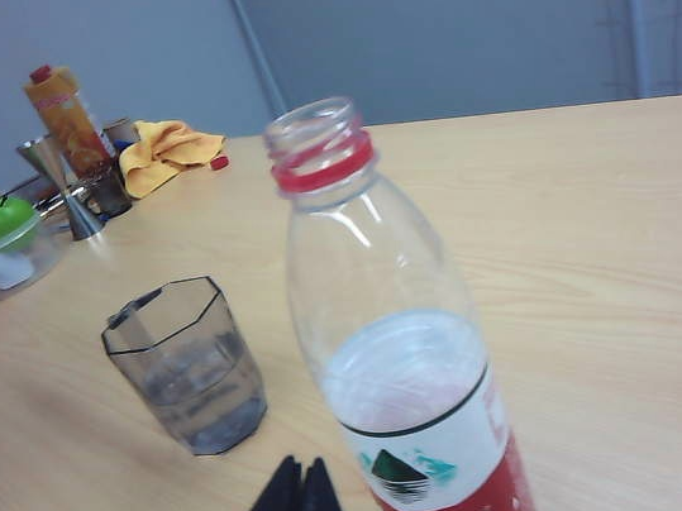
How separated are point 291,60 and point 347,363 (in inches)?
95.81

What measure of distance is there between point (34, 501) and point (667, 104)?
712 millimetres

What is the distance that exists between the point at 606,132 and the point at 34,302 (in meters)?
0.741

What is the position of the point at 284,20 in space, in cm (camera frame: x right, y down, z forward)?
(-23.0, -95.2, 235.7)

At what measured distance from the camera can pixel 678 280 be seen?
38.9 cm

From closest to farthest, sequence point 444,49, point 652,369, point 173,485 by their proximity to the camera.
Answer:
point 652,369 → point 173,485 → point 444,49

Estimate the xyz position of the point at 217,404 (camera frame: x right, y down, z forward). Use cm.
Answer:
(-8.1, 9.8, 38.2)

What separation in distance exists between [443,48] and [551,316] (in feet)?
5.982

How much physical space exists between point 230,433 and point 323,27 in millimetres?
2123

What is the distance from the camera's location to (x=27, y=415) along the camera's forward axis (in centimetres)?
53.5

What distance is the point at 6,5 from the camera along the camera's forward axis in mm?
1671

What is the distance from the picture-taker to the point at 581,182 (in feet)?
1.802

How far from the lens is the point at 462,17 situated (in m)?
1.938

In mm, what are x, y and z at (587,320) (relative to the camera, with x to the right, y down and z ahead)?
(168, 44, 386)

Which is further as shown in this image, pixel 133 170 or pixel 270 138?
pixel 133 170

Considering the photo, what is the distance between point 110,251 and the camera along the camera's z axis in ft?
2.809

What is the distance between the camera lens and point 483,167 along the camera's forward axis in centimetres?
65.8

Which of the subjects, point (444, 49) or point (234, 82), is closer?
point (444, 49)

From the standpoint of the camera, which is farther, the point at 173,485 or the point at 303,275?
the point at 173,485

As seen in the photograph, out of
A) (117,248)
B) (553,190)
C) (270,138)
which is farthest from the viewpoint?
(117,248)

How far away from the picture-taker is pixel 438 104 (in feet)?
7.124

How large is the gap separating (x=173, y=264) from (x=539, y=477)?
1.761 ft

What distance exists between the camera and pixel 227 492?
0.369 m
